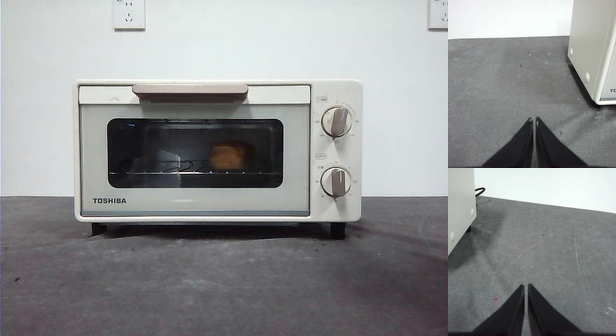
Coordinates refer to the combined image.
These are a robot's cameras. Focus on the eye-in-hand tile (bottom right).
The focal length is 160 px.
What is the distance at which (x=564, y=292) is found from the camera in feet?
0.922

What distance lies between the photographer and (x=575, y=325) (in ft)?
0.759

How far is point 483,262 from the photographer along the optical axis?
312 millimetres

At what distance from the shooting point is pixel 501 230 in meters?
0.436

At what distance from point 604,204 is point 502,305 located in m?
0.720

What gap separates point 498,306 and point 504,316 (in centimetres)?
17.2

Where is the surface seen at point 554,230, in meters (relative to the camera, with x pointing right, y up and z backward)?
(0.069, 0.066, -0.487)

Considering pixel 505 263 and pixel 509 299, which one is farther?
pixel 505 263

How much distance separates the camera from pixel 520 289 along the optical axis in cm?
10.9

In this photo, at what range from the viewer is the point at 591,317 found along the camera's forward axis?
0.246 m

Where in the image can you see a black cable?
(483, 189)

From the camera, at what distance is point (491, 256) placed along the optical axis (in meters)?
0.333

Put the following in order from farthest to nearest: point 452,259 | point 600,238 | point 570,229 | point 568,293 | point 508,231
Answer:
point 570,229 → point 600,238 → point 508,231 → point 452,259 → point 568,293

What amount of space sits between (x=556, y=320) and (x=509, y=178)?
657 millimetres

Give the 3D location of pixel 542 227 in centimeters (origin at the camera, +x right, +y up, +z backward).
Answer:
(3.5, 7.9, -49.8)

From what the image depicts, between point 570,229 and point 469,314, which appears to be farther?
point 570,229

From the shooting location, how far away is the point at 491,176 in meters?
0.630

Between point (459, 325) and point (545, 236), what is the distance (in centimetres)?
31.0
